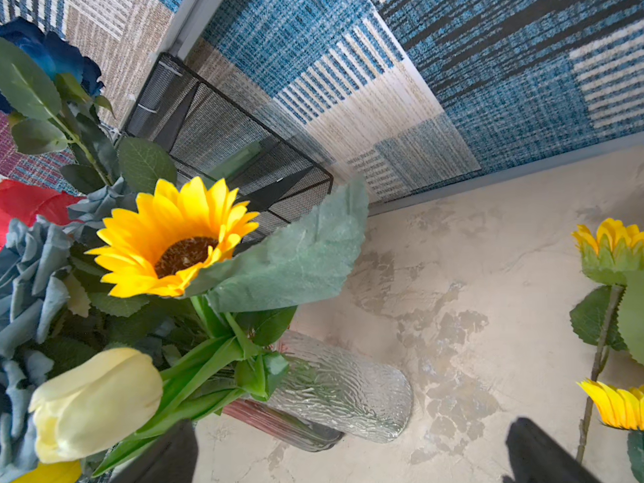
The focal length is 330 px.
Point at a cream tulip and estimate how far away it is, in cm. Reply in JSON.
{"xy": [96, 402], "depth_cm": 13.0}
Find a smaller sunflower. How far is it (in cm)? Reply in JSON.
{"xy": [185, 230], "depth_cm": 16.8}
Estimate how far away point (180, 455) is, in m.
0.09
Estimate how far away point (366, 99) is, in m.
0.46
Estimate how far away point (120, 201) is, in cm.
22.1
